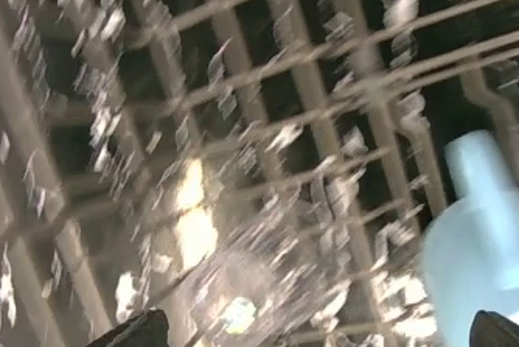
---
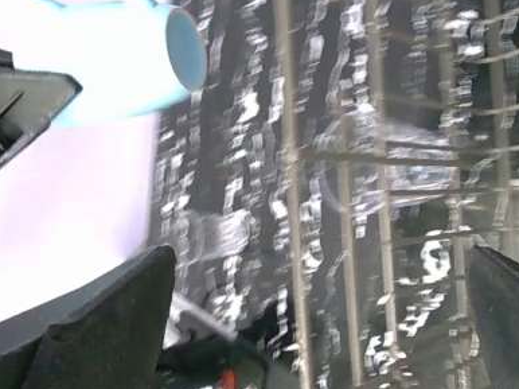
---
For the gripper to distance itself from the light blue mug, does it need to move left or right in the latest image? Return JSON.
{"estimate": "right"}
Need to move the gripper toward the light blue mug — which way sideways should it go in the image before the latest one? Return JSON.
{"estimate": "right"}
